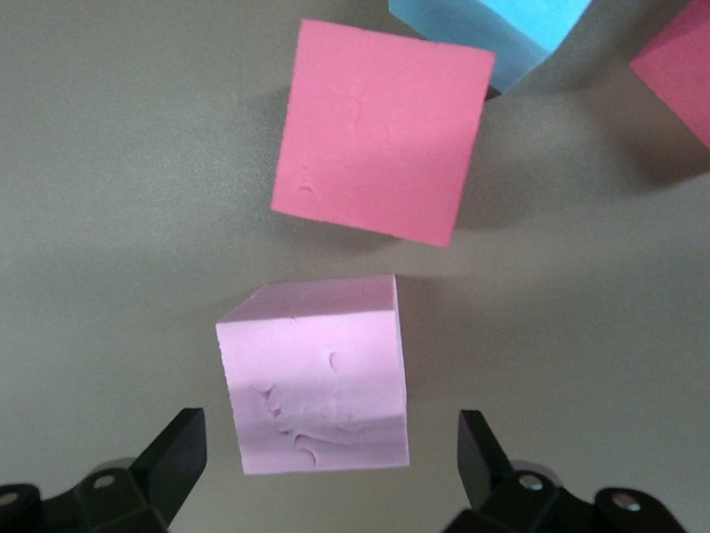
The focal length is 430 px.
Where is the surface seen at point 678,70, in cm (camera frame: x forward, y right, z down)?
(15.7, 11.7, -7.4)

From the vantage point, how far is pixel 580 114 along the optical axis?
7.16 inches

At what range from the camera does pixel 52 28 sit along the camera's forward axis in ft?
0.631

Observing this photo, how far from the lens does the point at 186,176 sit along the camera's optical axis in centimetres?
20.1

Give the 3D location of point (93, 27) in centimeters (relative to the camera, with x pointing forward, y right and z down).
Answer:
(19.1, -11.9, -10.9)

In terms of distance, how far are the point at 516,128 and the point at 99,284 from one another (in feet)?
0.699

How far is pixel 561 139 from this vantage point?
7.26 inches

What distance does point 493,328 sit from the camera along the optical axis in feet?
0.669

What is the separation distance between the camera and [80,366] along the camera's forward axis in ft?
0.743

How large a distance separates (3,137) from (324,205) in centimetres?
17.7

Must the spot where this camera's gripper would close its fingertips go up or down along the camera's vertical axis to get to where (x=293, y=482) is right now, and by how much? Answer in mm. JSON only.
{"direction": "down", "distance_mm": 52}

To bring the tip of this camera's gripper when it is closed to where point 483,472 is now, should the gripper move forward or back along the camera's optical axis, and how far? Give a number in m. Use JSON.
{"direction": "back", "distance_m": 0.046}

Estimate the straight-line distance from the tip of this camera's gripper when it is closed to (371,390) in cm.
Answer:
2.8

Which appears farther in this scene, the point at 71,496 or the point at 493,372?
the point at 493,372

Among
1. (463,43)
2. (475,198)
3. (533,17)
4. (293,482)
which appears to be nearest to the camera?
(533,17)

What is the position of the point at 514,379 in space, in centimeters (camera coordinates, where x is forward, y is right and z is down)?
(20.8, 7.6, 5.2)

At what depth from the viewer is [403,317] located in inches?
8.13

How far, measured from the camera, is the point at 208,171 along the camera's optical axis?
20.0 cm

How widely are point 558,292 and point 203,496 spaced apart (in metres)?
0.216

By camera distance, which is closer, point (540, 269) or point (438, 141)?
point (438, 141)

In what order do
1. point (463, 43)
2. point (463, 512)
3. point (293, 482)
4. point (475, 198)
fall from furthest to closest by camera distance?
point (293, 482) > point (475, 198) > point (463, 43) > point (463, 512)

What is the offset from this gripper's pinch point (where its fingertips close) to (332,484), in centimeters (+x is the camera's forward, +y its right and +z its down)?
(6.5, -0.4, 5.2)

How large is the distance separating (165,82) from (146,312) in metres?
0.111

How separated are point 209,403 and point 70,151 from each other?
0.141 meters

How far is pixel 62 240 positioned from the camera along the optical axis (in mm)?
213

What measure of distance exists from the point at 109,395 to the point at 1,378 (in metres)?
0.061
